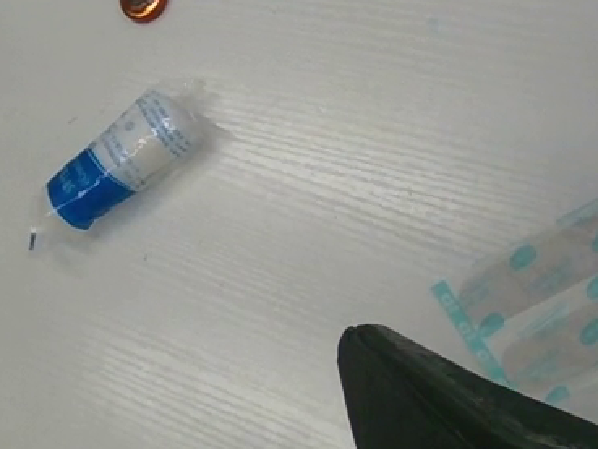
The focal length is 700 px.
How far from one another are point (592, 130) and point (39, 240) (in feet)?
0.89

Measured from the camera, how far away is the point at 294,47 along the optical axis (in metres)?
0.35

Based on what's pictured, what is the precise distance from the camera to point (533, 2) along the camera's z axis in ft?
1.09

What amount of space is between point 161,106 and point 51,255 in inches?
4.22

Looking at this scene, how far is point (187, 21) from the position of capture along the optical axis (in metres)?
0.37

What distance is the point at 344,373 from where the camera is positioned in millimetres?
155

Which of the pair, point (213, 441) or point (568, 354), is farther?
point (213, 441)

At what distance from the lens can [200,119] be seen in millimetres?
359

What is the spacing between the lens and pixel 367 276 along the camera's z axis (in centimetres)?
33.3

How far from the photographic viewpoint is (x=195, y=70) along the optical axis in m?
0.36

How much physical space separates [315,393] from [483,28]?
180 mm

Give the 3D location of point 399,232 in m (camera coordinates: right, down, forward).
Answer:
(0.043, 0.004, 0.332)

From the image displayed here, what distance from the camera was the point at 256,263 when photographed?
0.34m

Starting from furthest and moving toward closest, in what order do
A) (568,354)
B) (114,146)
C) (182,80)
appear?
(182,80), (114,146), (568,354)

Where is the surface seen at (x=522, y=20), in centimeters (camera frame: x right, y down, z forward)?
(9.4, -8.8, 33.2)

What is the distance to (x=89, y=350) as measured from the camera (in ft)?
1.17

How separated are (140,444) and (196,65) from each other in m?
0.20

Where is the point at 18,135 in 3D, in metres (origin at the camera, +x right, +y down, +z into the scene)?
(-0.161, -0.052, 0.382)

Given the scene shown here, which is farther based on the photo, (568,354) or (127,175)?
(127,175)

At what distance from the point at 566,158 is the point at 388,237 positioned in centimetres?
7.8

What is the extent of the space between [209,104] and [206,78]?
14 mm

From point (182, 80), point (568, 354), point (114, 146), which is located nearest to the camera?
point (568, 354)

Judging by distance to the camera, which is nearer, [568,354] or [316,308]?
[568,354]
